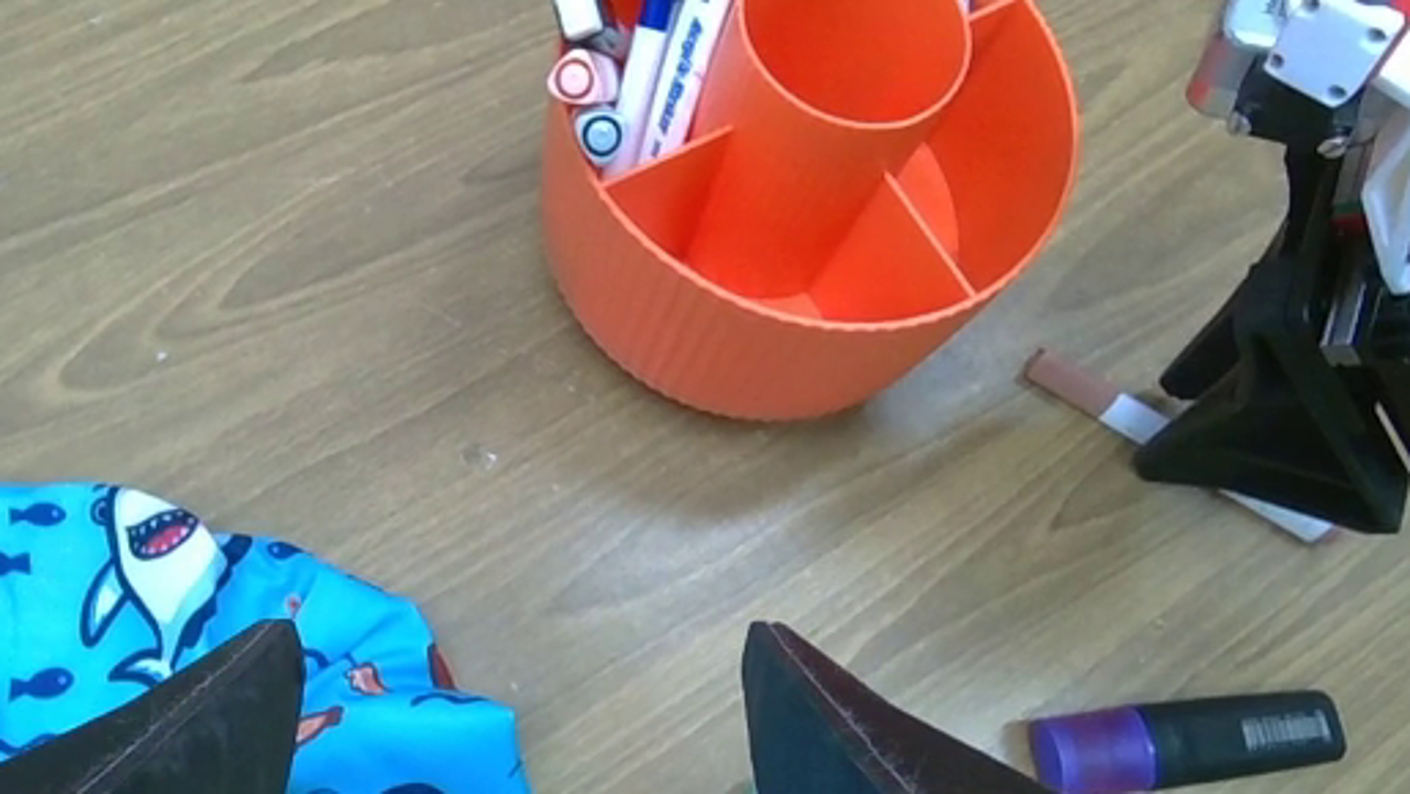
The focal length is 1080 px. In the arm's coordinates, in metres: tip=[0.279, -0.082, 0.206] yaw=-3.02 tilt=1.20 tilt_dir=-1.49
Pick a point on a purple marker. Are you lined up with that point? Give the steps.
Purple marker: pixel (1189, 743)
Going straight down, the gripper lands at: (485, 754)
Error right in the image ≈ 0.225 m
Error up in the image ≈ 0.008 m
Image right, in the arm's axes = (cos(yaw), sin(yaw)) = (cos(-3.02), sin(-3.02)) = (-0.993, -0.121)
Image up, in the arm's axes = (-sin(yaw), cos(yaw)) = (0.121, -0.993)
Move = error right * image right + error up * image up = 0.225 * (-0.993, -0.121) + 0.008 * (0.121, -0.993) = (-0.222, -0.035) m
Target = tip + move = (0.279, -0.082) + (-0.222, -0.035) = (0.057, -0.117) m
Length of the move = sqrt((-0.222)^2 + (-0.035)^2) = 0.225 m
Lined up (within 0.02 m)? 0.225 >= 0.02, so no
